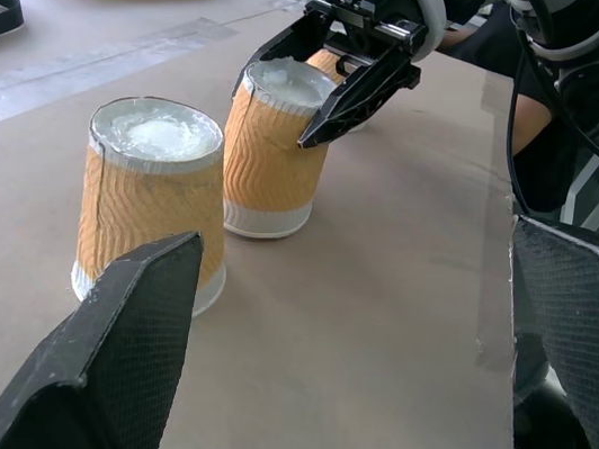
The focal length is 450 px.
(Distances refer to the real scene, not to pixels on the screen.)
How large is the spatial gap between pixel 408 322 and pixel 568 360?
0.538 ft

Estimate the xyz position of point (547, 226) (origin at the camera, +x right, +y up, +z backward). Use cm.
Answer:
(4.8, 0.0, -8.3)

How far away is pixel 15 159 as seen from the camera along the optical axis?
0.27 metres

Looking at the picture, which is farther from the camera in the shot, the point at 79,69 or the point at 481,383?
the point at 79,69

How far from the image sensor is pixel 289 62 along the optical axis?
0.825 feet

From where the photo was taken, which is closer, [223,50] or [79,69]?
[79,69]

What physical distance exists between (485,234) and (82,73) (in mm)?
354

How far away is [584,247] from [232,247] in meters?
0.20

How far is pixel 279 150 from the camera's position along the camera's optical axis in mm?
231

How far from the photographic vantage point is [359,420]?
18.4 centimetres

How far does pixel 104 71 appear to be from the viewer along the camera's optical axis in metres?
0.39

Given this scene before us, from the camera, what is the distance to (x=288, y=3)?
725 millimetres

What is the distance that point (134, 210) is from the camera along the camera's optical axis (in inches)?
6.87

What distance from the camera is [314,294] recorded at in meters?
0.24

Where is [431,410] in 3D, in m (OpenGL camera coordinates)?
(0.059, -0.083, -0.196)

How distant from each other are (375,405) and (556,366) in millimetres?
123

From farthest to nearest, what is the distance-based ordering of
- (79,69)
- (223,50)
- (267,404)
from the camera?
(223,50) > (79,69) > (267,404)

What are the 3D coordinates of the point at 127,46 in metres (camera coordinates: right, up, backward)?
(-0.171, 0.178, -0.445)

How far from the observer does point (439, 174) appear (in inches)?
15.10

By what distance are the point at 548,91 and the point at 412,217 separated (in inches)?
6.44

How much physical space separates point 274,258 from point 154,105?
0.10 metres

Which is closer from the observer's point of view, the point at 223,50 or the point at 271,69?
the point at 271,69

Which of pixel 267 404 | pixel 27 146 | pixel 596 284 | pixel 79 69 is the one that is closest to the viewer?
pixel 596 284
